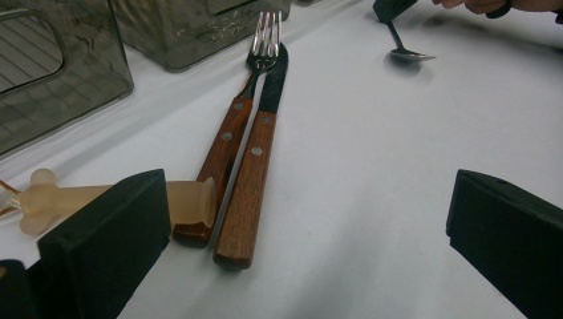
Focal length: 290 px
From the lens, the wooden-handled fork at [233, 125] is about 0.172 m away.
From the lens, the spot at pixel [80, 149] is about 0.157 m away.
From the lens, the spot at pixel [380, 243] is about 0.146 m away.
